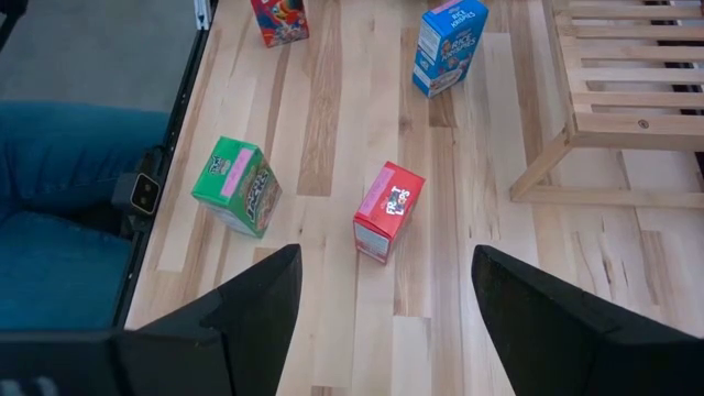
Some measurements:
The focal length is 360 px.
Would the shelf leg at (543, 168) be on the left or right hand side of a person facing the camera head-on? left
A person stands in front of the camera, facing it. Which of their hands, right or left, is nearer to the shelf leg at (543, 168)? left
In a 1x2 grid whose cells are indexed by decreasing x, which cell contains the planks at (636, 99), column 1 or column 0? column 0
